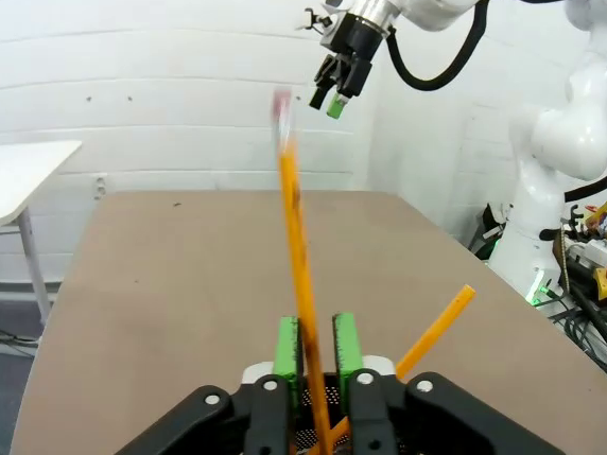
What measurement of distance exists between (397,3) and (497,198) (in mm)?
1867

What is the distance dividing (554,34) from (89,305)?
2517 mm

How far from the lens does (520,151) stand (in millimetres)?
640

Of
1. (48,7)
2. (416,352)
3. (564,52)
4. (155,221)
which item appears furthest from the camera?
(564,52)

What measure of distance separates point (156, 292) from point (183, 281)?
0.036 meters

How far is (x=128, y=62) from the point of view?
132.3 cm

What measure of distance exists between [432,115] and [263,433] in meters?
1.888

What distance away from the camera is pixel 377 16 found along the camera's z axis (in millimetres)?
545

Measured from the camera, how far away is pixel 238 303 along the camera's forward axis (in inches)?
16.01

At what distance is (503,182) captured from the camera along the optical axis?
2062mm

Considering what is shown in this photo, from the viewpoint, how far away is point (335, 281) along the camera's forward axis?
1.541 feet

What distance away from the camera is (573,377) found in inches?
13.01

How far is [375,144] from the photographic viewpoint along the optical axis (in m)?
1.745

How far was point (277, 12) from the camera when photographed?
139.7cm

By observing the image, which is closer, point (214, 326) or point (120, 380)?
point (120, 380)

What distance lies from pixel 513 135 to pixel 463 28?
1.283 m

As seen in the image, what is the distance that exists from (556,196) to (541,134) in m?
0.123

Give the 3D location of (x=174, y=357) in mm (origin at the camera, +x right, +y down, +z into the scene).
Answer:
(-116, 118, 321)

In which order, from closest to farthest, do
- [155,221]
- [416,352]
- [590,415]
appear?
1. [416,352]
2. [590,415]
3. [155,221]

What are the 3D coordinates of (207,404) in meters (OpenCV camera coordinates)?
(-0.026, 0.049, 0.096)

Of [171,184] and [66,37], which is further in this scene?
[171,184]

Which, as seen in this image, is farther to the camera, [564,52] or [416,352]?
[564,52]

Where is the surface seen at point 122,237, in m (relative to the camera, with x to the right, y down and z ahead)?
(-0.255, 0.013, 0.503)
